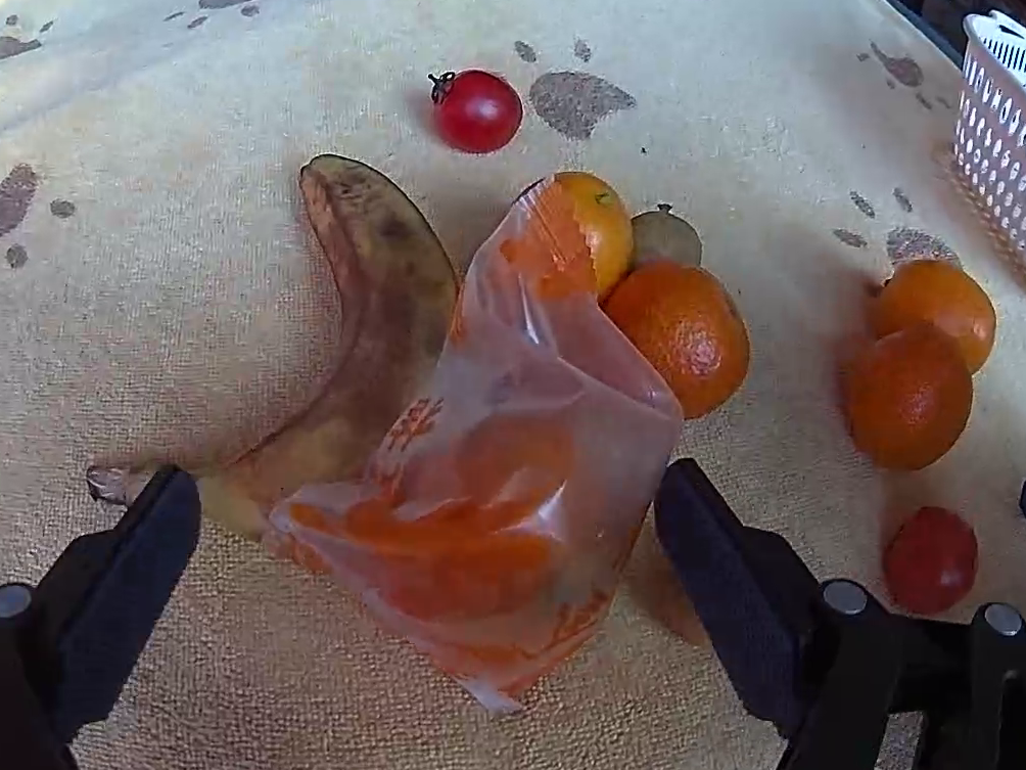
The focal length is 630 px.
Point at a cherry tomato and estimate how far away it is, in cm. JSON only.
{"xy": [474, 107], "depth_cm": 20.2}
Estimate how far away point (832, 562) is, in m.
0.12
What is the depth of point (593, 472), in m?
0.09
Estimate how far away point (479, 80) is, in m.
0.20
